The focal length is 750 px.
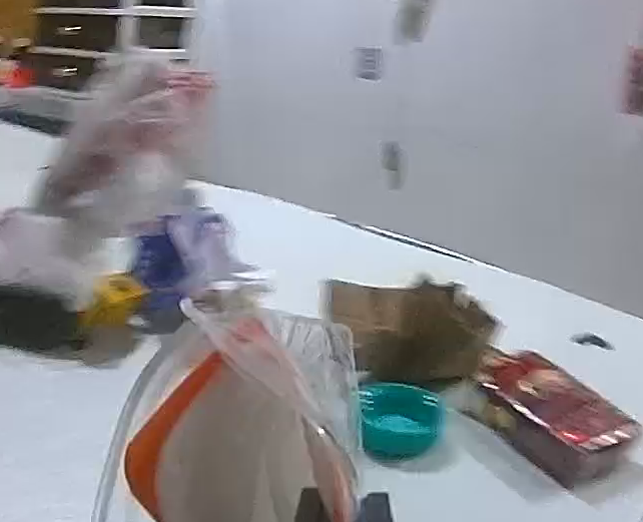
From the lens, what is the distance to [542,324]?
54.9 centimetres

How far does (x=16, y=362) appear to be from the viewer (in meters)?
0.42

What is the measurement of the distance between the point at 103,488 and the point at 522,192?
97.9cm

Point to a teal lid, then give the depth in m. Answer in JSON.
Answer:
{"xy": [401, 419], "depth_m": 0.384}

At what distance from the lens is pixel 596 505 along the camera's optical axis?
1.082 ft

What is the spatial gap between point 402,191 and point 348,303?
90.2 cm

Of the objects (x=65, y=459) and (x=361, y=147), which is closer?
(x=65, y=459)

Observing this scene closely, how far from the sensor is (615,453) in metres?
0.35

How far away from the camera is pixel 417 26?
1.24 m

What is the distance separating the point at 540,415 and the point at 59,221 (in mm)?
258

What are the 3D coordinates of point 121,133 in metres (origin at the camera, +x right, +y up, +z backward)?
(-0.064, 0.041, -0.232)

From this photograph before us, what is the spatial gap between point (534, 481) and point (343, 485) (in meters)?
0.26

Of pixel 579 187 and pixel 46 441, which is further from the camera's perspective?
pixel 579 187

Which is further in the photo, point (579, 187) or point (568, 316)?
point (579, 187)

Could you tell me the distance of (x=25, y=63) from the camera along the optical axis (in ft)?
5.42

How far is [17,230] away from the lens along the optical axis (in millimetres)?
212

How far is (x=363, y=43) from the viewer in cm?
131.8

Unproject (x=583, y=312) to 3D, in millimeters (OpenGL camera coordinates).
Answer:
(213, -39, -580)
